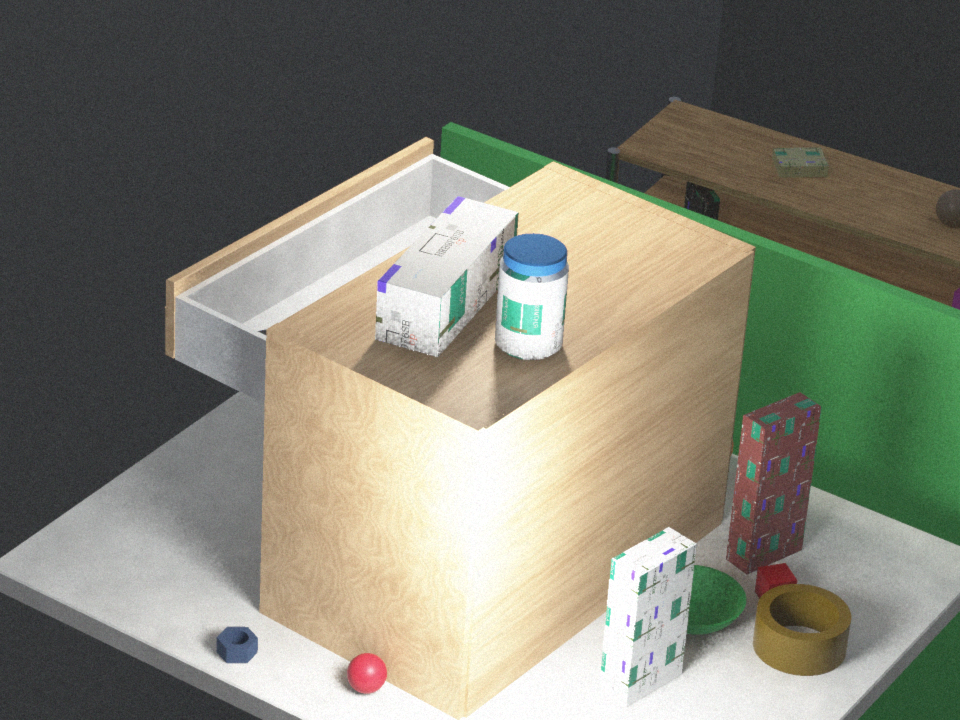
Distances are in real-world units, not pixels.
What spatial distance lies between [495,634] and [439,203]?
0.612 meters

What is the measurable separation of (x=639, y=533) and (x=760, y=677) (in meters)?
0.213

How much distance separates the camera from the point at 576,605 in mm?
3437

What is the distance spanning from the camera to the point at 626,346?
10.841ft

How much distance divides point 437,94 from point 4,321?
1.218m

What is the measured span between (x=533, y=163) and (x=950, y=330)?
59.2cm

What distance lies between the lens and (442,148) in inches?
160.38

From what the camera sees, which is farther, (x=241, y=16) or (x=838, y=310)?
(x=241, y=16)

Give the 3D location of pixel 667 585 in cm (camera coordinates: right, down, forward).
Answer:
(19.7, 23.7, 331.3)

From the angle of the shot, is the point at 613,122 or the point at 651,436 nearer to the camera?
the point at 651,436

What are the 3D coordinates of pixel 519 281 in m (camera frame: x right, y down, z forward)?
(0.040, -0.079, 3.192)

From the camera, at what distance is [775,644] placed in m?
3.415

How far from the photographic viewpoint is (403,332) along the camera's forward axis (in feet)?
10.636

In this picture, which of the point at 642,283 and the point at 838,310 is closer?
the point at 642,283

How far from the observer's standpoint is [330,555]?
10.984 feet

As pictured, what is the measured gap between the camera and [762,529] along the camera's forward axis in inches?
139.83

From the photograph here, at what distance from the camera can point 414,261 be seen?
3259 mm
